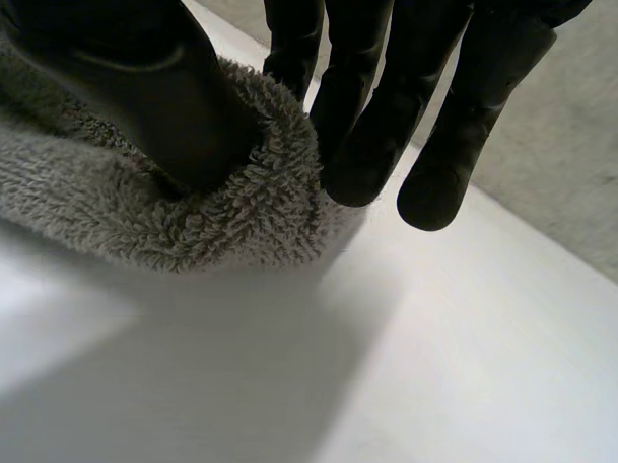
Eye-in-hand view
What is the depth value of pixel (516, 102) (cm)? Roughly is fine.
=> 56 cm from the camera.
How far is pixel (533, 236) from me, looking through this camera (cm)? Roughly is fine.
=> That's 54 cm.
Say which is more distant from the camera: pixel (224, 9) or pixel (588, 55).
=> Pixel (224, 9) lies farther out.
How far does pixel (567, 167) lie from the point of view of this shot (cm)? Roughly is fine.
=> Looks like 56 cm.
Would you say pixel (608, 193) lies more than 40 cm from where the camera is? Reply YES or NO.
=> YES
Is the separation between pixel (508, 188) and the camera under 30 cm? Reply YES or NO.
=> NO
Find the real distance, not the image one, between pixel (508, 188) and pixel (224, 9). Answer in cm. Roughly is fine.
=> Close to 59 cm.
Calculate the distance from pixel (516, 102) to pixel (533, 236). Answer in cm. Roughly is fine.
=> I get 19 cm.
